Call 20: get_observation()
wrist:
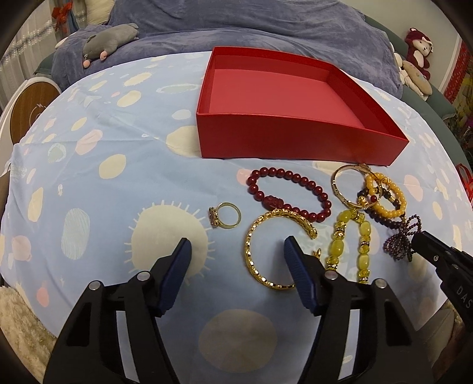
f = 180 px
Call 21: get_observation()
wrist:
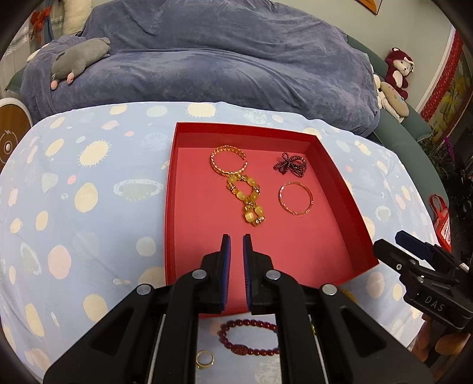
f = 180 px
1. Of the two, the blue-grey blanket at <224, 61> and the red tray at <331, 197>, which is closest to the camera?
The red tray.
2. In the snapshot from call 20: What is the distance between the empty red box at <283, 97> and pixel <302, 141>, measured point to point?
Around 0.132 m.
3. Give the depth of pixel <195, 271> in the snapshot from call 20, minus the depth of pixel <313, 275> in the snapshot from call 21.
-0.085 m.
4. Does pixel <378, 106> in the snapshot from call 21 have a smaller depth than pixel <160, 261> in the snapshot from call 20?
No.
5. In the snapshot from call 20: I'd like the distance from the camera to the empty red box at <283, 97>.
Around 0.237 m.
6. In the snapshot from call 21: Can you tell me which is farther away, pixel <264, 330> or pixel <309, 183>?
Pixel <309, 183>.
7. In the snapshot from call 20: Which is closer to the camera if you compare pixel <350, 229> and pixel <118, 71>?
Pixel <350, 229>.
